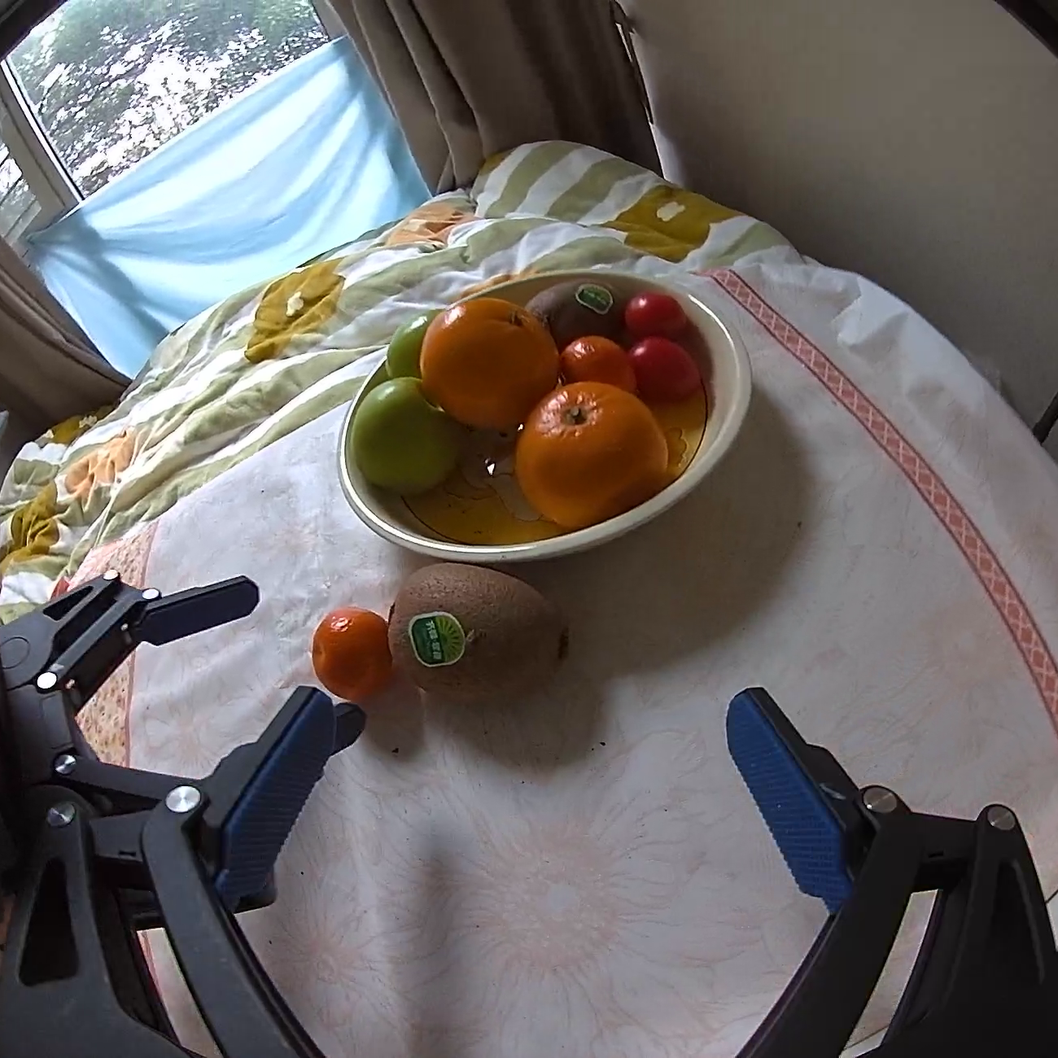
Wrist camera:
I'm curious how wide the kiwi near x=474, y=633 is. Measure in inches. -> 2.4 in.
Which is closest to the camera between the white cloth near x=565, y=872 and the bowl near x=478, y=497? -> The white cloth.
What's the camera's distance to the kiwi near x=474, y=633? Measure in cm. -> 15.7 cm.
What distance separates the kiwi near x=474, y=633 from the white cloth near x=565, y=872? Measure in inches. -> 3.5 in.
